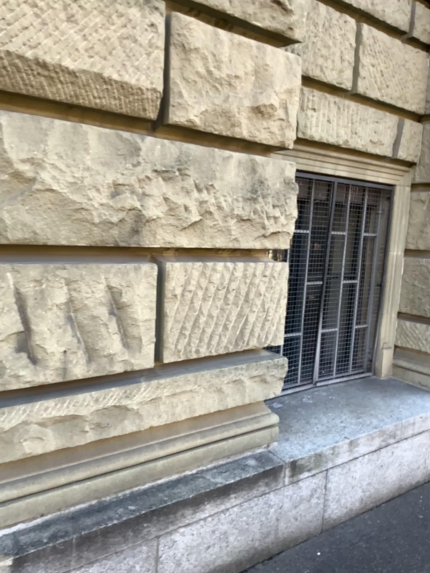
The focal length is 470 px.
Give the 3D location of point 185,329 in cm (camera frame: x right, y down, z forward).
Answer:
(-13, 22, 213)

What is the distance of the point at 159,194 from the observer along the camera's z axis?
1.92 meters

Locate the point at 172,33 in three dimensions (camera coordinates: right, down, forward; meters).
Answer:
(-0.17, -0.99, 1.90)

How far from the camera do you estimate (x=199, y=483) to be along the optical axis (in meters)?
2.13

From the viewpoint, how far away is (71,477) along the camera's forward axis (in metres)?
1.87

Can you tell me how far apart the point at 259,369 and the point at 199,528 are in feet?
2.53

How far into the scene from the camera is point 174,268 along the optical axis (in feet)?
6.77

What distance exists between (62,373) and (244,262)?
3.21ft

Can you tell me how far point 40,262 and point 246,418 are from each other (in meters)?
1.32

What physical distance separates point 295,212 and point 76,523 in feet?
6.93

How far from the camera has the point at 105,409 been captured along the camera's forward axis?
74.6 inches

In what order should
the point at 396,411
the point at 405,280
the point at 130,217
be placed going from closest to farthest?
the point at 130,217
the point at 396,411
the point at 405,280

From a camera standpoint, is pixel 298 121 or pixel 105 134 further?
pixel 298 121

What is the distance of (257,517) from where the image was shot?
2.34 m

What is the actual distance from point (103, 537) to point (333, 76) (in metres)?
2.82

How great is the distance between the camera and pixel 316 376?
11.5ft

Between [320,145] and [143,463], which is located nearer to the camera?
[143,463]

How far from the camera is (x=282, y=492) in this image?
7.91 ft

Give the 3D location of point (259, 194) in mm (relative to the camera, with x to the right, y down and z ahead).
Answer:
(216, -405, 2234)

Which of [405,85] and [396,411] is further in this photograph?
[405,85]

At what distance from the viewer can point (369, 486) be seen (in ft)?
9.56

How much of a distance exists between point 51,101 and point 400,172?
2.80 m

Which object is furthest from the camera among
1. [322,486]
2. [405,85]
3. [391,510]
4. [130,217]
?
[405,85]
